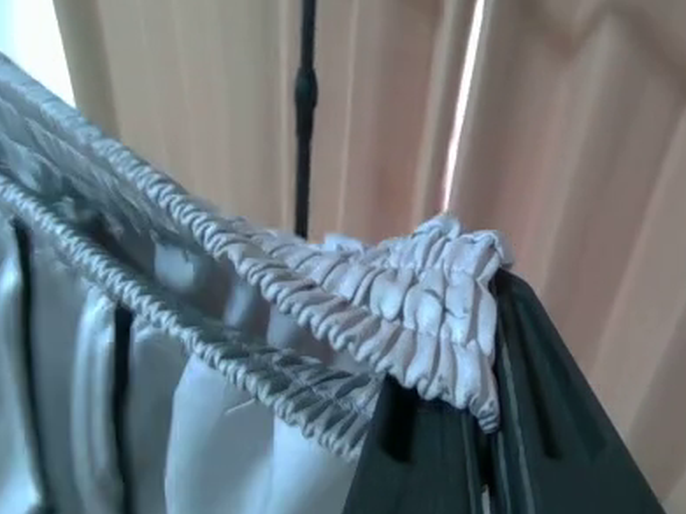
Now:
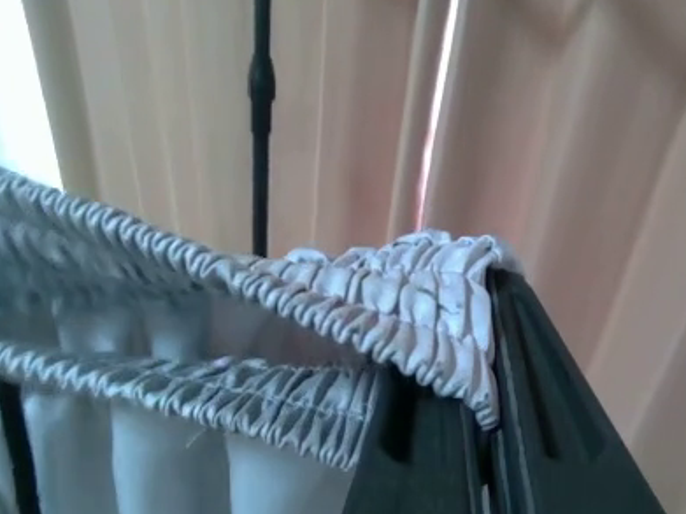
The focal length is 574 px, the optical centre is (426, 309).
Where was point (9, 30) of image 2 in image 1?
[44, 35]
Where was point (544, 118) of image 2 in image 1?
[559, 118]
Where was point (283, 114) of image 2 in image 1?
[320, 115]
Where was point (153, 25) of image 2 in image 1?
[192, 32]
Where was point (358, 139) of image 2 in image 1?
[388, 137]
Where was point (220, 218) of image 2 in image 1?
[251, 210]
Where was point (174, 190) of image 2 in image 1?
[208, 184]
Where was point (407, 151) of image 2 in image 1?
[433, 147]
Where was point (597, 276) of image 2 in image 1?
[606, 258]
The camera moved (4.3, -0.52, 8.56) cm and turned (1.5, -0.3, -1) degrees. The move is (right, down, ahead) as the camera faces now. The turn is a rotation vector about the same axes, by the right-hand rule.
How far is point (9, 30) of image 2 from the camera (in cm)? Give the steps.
Same point in image 1: (44, 35)
Lens distortion: small
Without the rotation = (44, 35) rotated by (-1.5, 0.3, 1) degrees = (58, 48)
Shift in x = 58 − 9 = 49 px
Pixels from centre = 58 − 426 = -368 px
Depth = (focal length × move right − pixels from centre × move ahead) / shift = (574 × 4.3 − (-368) × 8.56) / 49 = (2468.2 − (-3150.08)) / 49 = 5618.28 / 49 = 114.7 cm
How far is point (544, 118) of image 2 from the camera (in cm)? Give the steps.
Same point in image 1: (559, 118)
Lens distortion: small
Without the rotation = (559, 118) rotated by (-1.5, 0.3, 1) degrees = (564, 137)
Shift in x = 564 − 544 = 20 px
Pixels from centre = 564 − 426 = 138 px
Depth = (focal length × move right − pixels from centre × move ahead) / shift = (574 × 4.3 − 138 × 8.56) / 20 = (2468.2 − 1181.28) / 20 = 1286.92 / 20 = 64.3 cm
